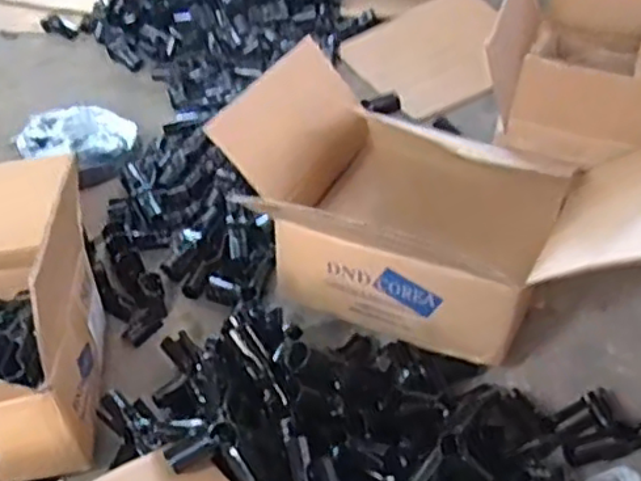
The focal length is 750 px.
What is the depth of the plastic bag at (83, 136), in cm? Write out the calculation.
Opposite edges: (25, 125), (133, 150)
True size ≈ 18.8 cm
Size in pixels = √((133 − 25)² + (150 − 125)²) = 111 px
Distance from the camera = focal length × true size / size in pixels = 750 × 18.8 / 111 = 127.0 cm
